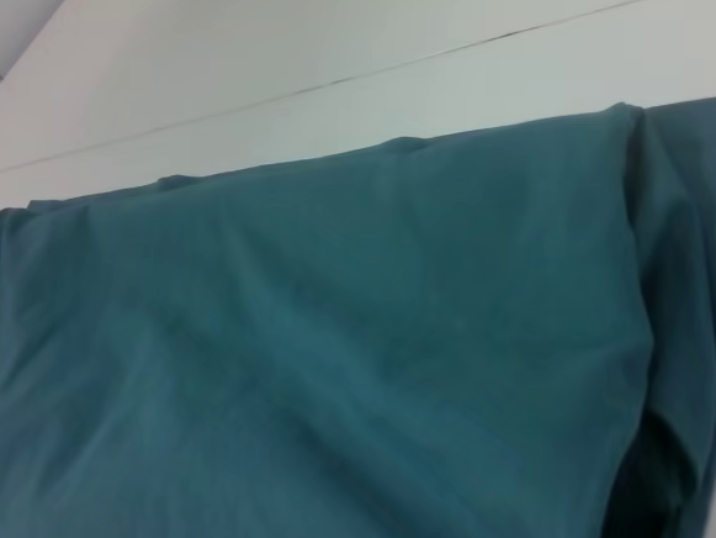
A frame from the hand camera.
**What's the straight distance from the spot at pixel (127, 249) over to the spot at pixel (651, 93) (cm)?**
Around 31.8 centimetres, point to point.

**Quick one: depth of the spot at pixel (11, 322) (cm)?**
About 50.6 centimetres.

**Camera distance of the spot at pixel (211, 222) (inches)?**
About 17.4 inches.

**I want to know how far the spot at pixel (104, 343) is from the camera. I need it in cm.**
42.5 centimetres from the camera.

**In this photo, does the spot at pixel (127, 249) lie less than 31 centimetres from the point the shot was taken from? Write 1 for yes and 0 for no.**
0

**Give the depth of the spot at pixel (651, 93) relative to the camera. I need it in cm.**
Somewhere near 32.3 centimetres.

